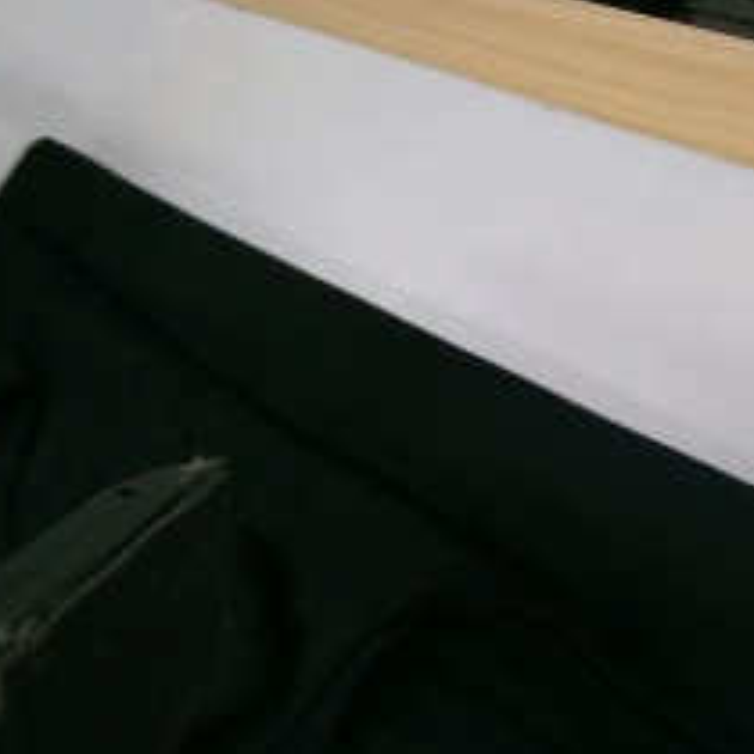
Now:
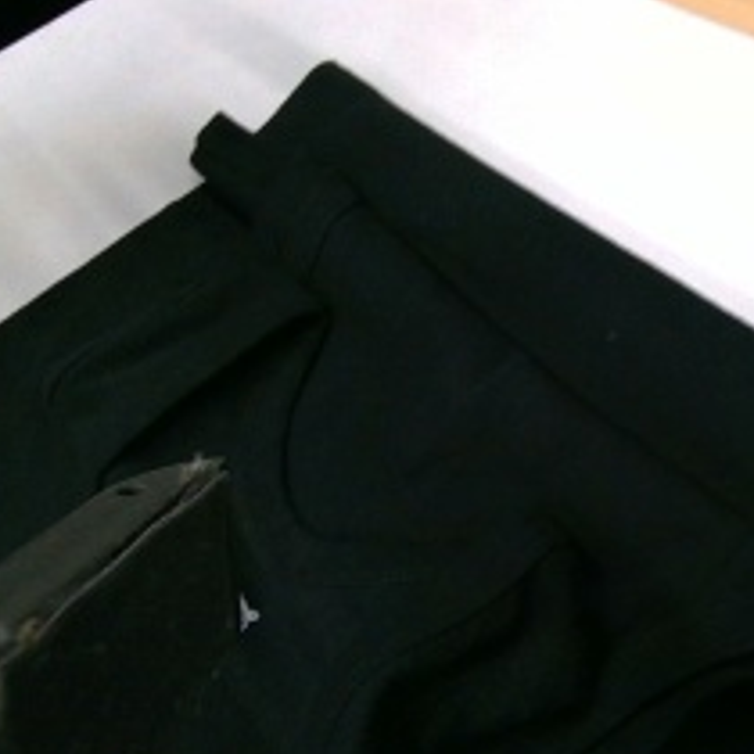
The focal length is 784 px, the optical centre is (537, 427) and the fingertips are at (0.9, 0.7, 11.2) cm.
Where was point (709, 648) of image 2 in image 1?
[372, 619]
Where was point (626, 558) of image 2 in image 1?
[313, 554]
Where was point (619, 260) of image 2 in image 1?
[320, 292]
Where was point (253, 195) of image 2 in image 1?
out of view
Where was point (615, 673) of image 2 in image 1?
[306, 657]
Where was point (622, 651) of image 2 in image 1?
[311, 637]
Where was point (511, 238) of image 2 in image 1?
[221, 285]
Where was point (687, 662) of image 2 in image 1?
[357, 635]
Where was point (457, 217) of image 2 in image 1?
[171, 272]
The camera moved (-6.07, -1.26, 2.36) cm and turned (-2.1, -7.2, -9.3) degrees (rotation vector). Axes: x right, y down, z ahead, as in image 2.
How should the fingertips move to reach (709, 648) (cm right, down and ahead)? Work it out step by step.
Match in image 1: (372, 619)
Lens distortion: small
Without the rotation = (372, 619) rotated by (2.1, 7.2, 9.3) degrees = (448, 565)
Shift in x = 448 - 709 = -261 px
Pixels from centre = 448 - 537 = -89 px
Depth = (focal length * move right - pixels from centre * move ahead) / shift = (784 * (-6.07) - (-89) * 2.36) / (-261) = (-4758.88 - (-210.04)) / (-261) = -4548.84 / (-261) = 17.4 cm
Right of the camera = (x - centre x) * depth / focal length = (709 - 537) * 17.4 / 784 = 3.8 cm
Down from the camera = (y - centre y) * depth / focal length = (648 - 427) * 17.4 / 784 = 4.9 cm
From the fingertips = (right, down, depth) - fingertips = (3.8, 4.9, 17.4) - (0.9, 0.7, 11.2) = (2.9, 4.2, 6.2) cm
Is that point where the fingertips would close? no
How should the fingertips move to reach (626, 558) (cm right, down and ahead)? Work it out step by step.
Match in image 1: (313, 554)
Lens distortion: small
Without the rotation = (313, 554) rotated by (2.1, 7.2, 9.3) degrees = (402, 493)
Shift in x = 402 - 626 = -224 px
Pixels from centre = 402 - 537 = -135 px
Depth = (focal length * move right - pixels from centre * move ahead) / shift = (784 * (-6.07) - (-135) * 2.36) / (-224) = (-4758.88 - (-318.6)) / (-224) = -4440.28 / (-224) = 19.8 cm
Right of the camera = (x - centre x) * depth / focal length = (626 - 537) * 19.8 / 784 = 2.2 cm
Down from the camera = (y - centre y) * depth / focal length = (558 - 427) * 19.8 / 784 = 3.3 cm
From the fingertips = (right, down, depth) - fingertips = (2.2, 3.3, 19.8) - (0.9, 0.7, 11.2) = (1.3, 2.6, 8.6) cm
Is that point where the fingertips would close? no
